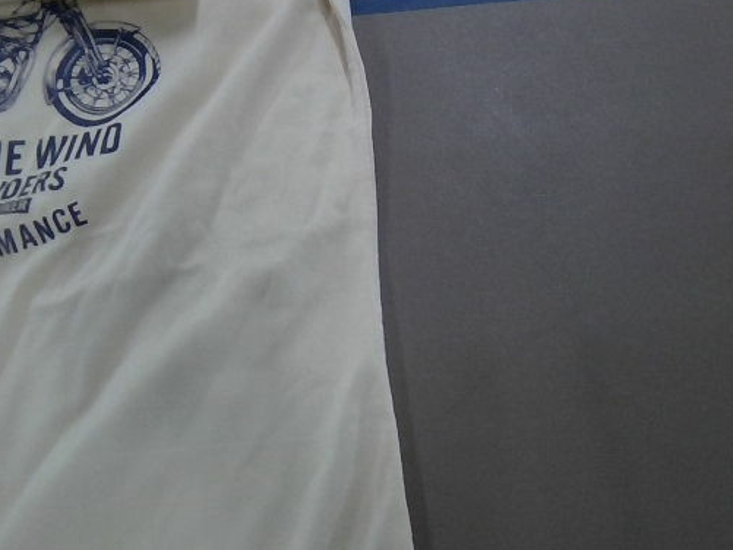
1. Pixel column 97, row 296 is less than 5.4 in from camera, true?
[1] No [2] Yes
[1]
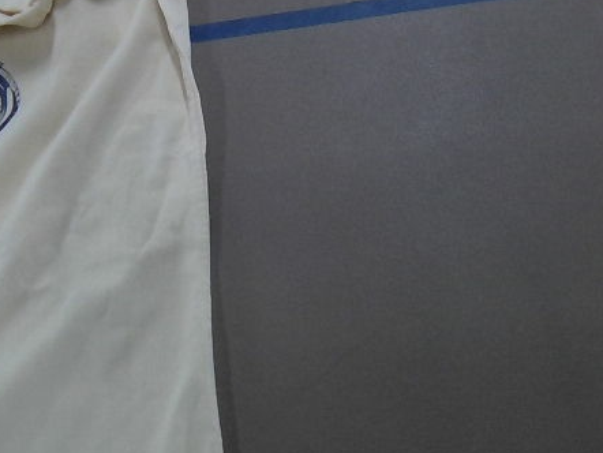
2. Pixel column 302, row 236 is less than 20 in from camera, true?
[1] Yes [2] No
[1]
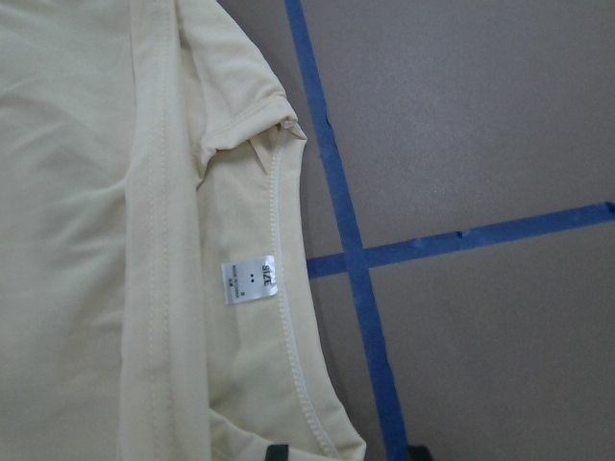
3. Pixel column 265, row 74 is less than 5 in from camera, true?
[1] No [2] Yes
[1]
